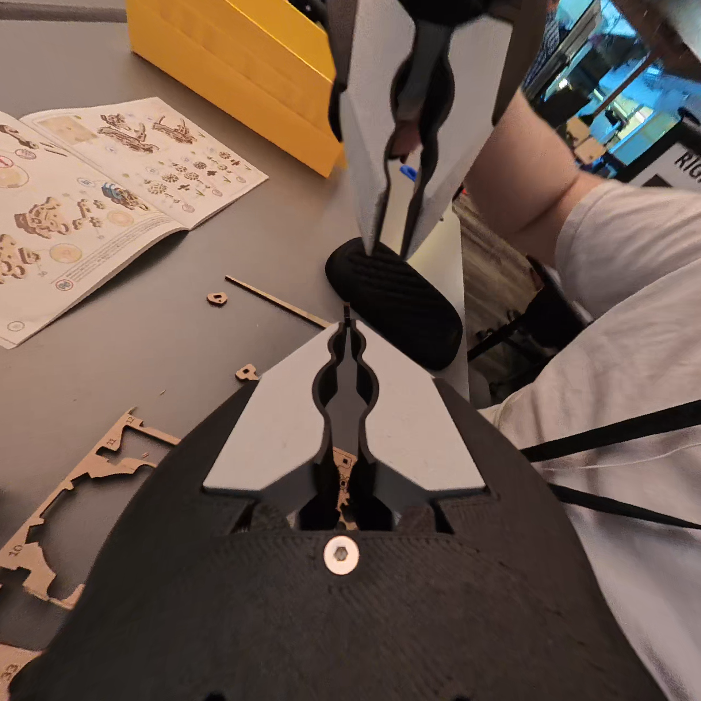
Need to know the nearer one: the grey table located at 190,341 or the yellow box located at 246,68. the grey table
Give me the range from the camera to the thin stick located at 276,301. 26.2 centimetres
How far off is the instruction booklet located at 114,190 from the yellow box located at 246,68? 24.7 centimetres
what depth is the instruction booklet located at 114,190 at 22.6 centimetres
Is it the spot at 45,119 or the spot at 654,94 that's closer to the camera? the spot at 45,119
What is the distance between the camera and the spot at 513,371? 182.6 centimetres
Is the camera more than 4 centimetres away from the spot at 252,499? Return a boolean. true
